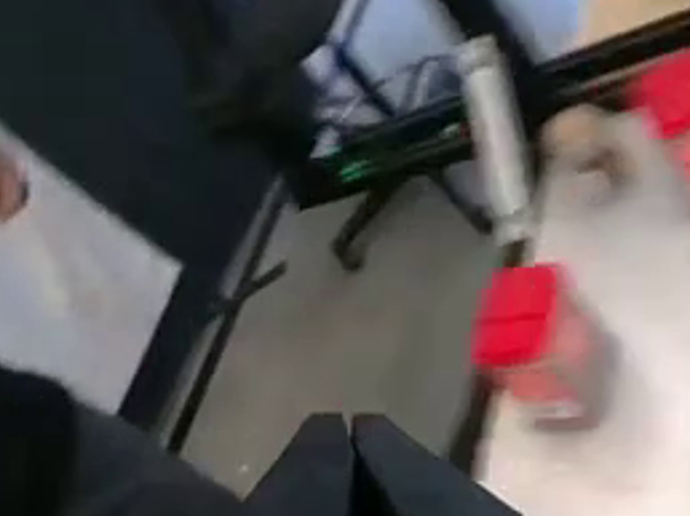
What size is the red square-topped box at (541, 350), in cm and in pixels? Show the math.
Physical size: about 9.6 cm
Edge pixels: (541, 266), (541, 426)
Apparent size = 426 - 266 = 160 px
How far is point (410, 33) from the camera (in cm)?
274.7
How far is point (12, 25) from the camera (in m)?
2.275
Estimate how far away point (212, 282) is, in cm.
266.0
